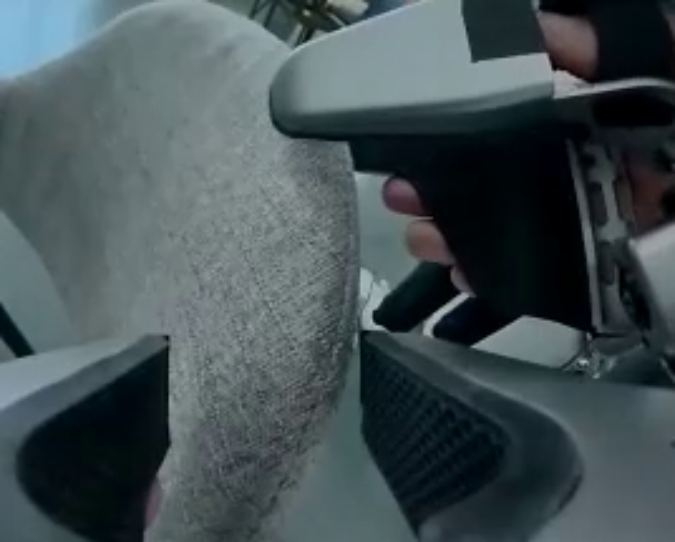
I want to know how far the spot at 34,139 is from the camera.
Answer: 22.0 cm
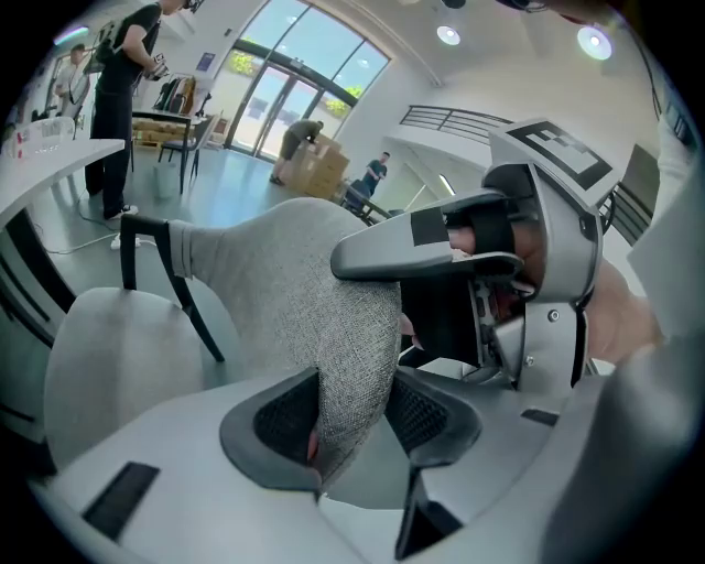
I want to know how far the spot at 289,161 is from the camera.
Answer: 262.4 cm
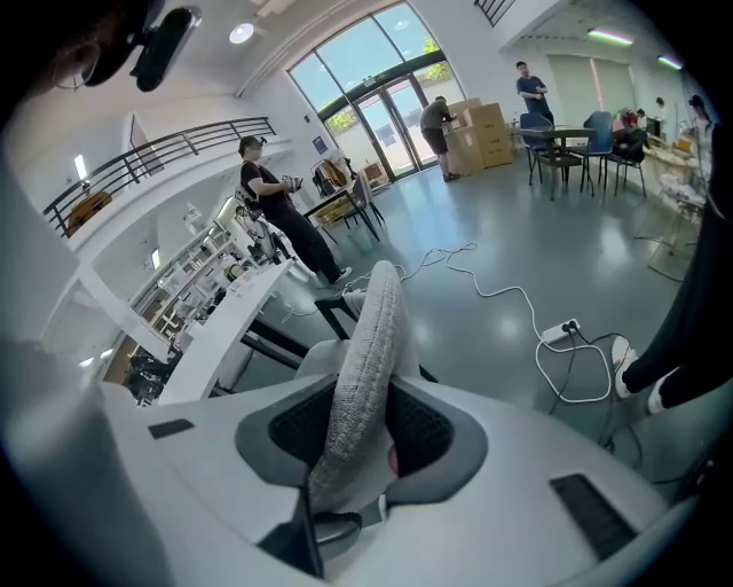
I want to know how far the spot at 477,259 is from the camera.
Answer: 114.8 cm
